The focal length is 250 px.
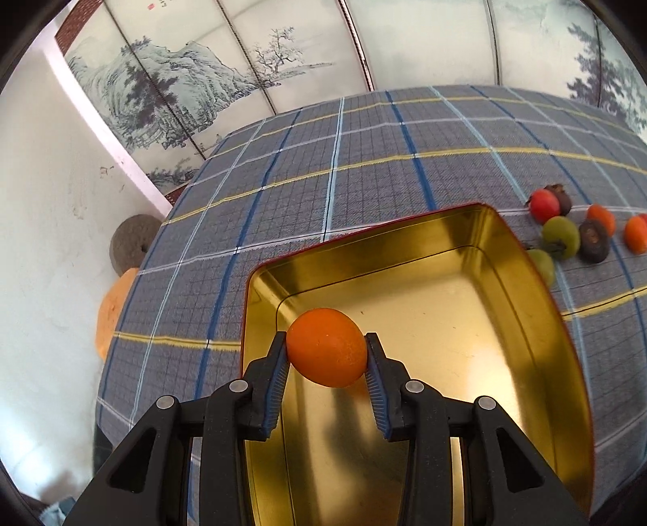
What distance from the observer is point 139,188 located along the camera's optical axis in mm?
1263

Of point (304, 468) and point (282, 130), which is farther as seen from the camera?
point (282, 130)

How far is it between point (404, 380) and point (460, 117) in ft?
1.31

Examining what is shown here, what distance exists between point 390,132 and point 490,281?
0.26m

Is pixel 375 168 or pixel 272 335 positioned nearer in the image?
pixel 272 335

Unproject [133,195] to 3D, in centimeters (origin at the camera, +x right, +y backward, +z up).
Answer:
(-126.2, -122.2, 51.9)

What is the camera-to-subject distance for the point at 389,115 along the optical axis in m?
0.34

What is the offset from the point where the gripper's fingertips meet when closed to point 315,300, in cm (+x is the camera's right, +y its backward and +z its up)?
(-0.7, -6.2, 1.4)

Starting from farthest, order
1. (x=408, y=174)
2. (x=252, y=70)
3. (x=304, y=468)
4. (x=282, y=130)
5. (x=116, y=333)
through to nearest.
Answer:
(x=252, y=70)
(x=282, y=130)
(x=116, y=333)
(x=408, y=174)
(x=304, y=468)

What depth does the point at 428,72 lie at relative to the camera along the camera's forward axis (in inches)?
22.90

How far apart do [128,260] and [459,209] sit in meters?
1.58

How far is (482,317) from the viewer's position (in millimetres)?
144

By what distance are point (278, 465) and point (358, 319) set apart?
0.382 ft

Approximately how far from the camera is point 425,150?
0.26 meters

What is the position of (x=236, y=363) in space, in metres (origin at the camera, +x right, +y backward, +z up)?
(-0.072, -0.185, -0.073)

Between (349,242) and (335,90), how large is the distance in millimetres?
887

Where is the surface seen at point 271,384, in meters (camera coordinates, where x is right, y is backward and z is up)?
(-0.019, -0.081, -0.040)

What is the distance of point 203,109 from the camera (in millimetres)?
907

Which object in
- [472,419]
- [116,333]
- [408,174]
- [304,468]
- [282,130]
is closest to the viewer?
[472,419]

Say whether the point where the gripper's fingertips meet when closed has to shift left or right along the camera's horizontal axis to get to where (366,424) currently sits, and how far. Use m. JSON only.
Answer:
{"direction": "right", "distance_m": 0.026}

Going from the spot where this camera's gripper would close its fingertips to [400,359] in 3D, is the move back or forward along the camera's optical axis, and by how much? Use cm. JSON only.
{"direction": "forward", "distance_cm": 1.9}

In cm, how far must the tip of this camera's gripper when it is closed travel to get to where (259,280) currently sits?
6.6

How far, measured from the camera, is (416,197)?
22.2 cm

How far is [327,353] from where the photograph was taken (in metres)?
0.10

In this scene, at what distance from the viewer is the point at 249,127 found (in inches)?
21.32

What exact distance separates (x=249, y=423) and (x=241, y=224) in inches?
10.15

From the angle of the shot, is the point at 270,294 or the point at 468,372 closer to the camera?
the point at 468,372
